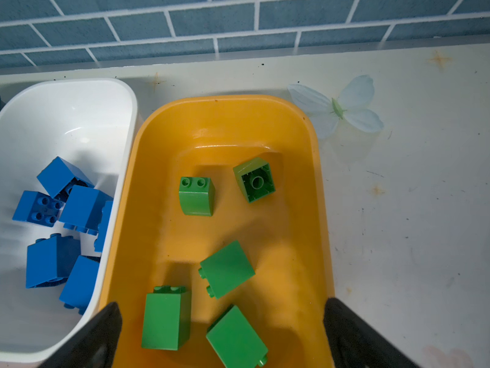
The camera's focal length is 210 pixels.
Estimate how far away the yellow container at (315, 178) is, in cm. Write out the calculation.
Actual size ≈ 16.6 cm
Opposite edges: (114, 231), (328, 231)
Apparent size = 328 − 114 = 214 px
Distance = focal length × actual size / apparent size = 210 × 16.6 / 214 = 16.3 cm
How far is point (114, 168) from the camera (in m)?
0.266
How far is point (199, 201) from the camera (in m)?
0.213
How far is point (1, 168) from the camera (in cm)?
22.6
